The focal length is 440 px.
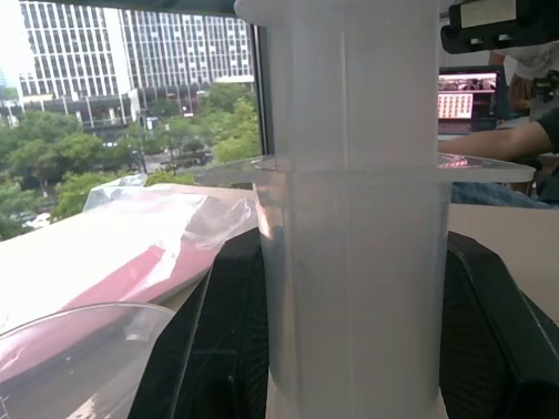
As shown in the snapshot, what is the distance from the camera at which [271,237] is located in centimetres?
8.1

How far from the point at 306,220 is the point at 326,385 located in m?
0.030

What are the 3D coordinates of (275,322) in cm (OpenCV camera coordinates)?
(-0.1, 2.1, 8.2)

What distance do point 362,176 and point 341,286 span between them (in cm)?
1.9

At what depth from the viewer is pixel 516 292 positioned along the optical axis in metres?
0.069

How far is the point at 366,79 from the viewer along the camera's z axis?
0.229ft

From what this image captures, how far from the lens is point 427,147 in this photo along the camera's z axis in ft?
0.238

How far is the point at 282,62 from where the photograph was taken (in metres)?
0.075

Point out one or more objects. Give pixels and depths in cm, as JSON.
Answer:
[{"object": "syringe barrel", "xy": [354, 282], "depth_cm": 7.3}]

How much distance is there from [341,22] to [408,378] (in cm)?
6.2

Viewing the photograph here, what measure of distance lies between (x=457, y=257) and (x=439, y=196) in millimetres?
12

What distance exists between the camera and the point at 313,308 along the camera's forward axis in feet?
0.248

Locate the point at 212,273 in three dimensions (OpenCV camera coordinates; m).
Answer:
(-0.012, 0.012, 0.080)

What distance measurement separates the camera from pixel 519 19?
4.83 inches

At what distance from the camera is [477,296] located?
0.067 meters
